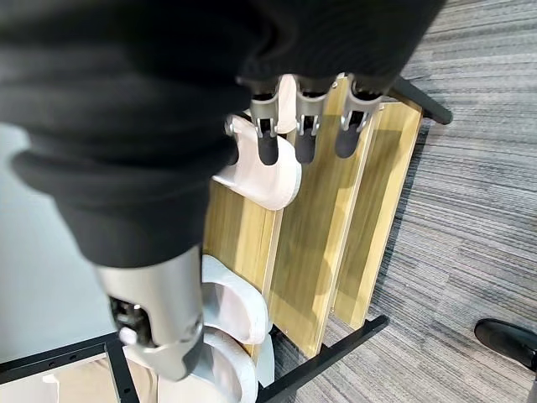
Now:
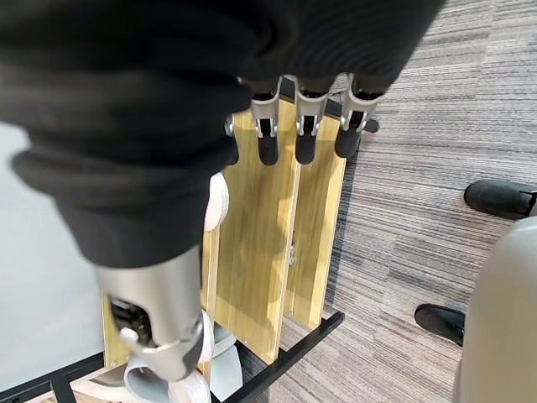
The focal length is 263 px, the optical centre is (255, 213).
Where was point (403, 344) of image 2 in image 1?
[455, 359]
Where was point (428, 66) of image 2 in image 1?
[518, 53]
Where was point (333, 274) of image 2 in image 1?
[381, 275]
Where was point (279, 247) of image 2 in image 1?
[334, 238]
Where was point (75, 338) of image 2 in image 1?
hidden
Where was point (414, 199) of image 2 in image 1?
[488, 201]
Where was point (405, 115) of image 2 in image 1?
[486, 107]
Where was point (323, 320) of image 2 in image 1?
[367, 321]
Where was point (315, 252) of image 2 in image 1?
[366, 249]
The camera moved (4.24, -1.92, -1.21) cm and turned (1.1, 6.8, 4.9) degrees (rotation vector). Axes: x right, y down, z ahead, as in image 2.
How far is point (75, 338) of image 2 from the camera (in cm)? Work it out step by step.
In image 1: hidden, so can't triangulate
Depth by eye ~ 49.1 cm
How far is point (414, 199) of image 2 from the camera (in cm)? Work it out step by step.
In image 1: (488, 201)
Lens distortion: small
With the camera's turn undone = (488, 201) rotated by (-1.1, -6.8, -4.9) degrees = (436, 190)
Shift in x = 436 - 414 = 22 px
Pixels from centre = 436 - 255 = 181 px
Depth = (focal length * move right - pixels from centre * move ahead) / shift = (263 * 4.24 - 181 * (-1.21)) / 22 = (1115.12 - (-219.01)) / 22 = 1334.13 / 22 = 60.6 cm
